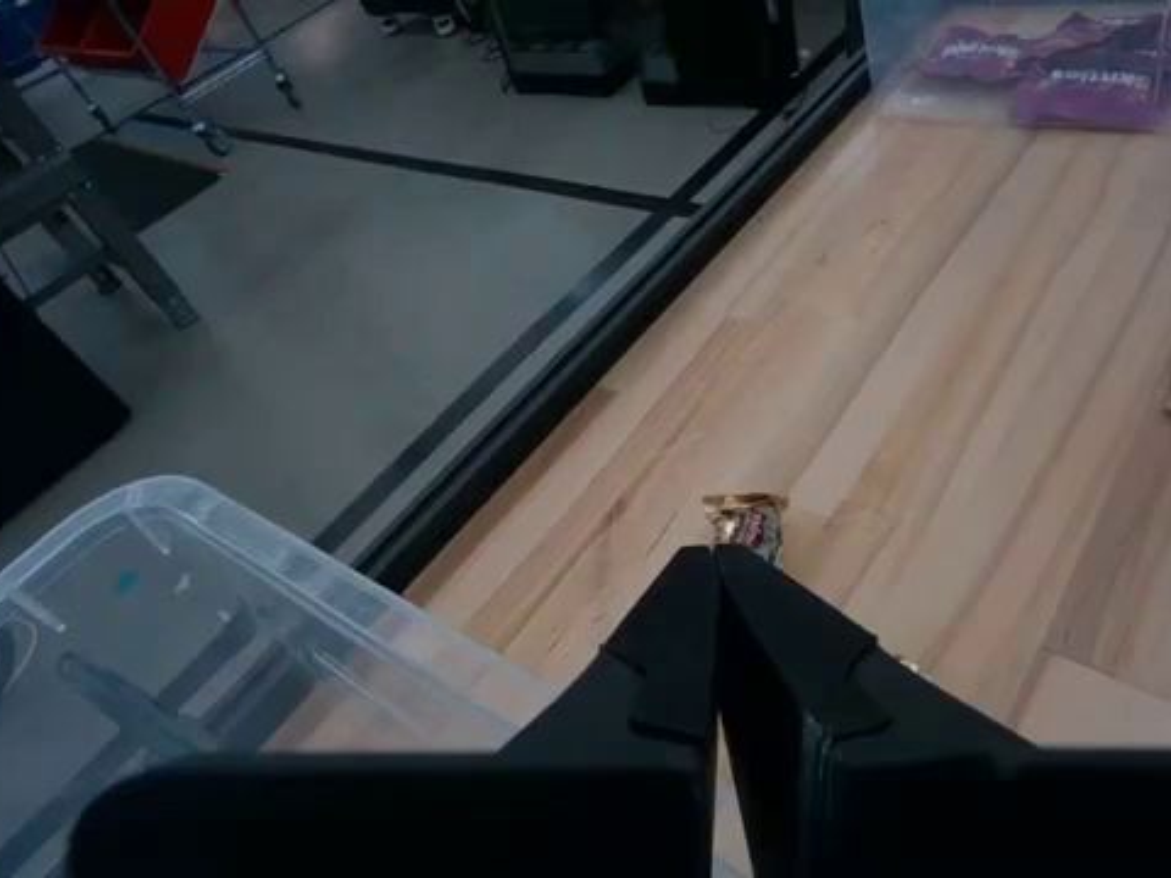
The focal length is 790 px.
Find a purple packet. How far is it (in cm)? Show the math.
Position in the image: (977, 57)
Edges: (933, 48), (1022, 61)
Size in the image = sqrt((1022 - 933)^2 + (61 - 48)^2) = 90 px
Real size ≈ 5.4 cm
Distance from the camera = focal length * real size / size in the image = 790 * 5.4 / 90 = 47.4 cm
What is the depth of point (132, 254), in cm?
227.5
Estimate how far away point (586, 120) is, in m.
2.675
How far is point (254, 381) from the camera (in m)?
2.103
